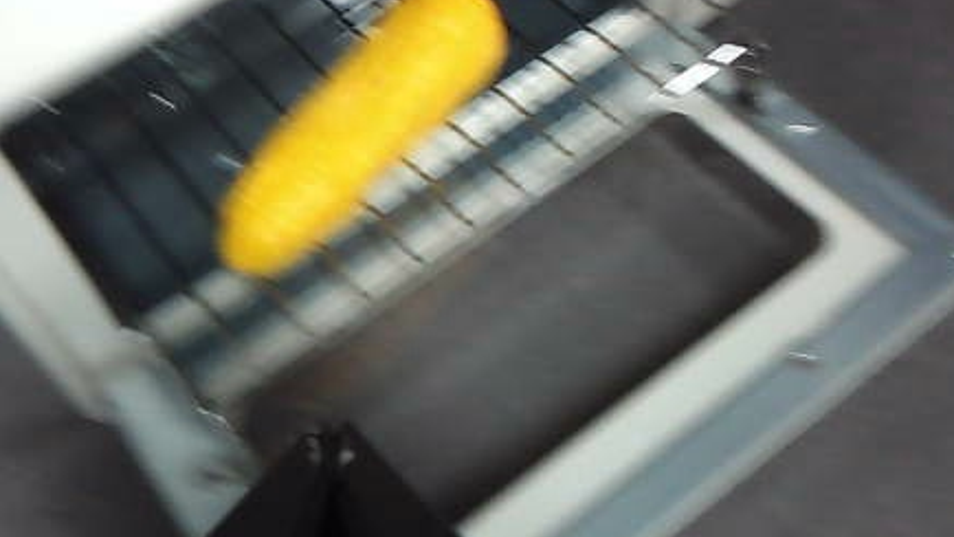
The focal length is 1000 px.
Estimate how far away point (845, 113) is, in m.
0.447
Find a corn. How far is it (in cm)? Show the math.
Location: (359, 122)
Opposite edges: (313, 88), (394, 166)
Apparent span = √((394 − 313)² + (166 − 88)²) = 112 px
Actual span ≈ 4.0 cm
Depth = focal length × actual span ÷ apparent span = 1000 × 4.0 ÷ 112 = 35.7 cm
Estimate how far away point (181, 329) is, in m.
0.375
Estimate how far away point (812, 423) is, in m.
0.379
